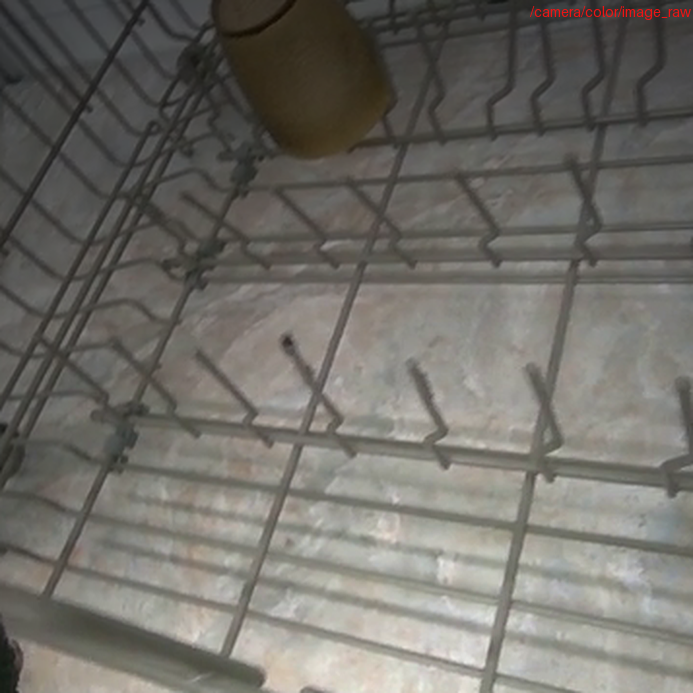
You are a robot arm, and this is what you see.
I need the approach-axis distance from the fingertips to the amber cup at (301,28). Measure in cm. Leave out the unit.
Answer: 30.8
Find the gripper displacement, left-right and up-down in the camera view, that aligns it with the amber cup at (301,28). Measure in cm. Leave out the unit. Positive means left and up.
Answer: 3.4, 6.2
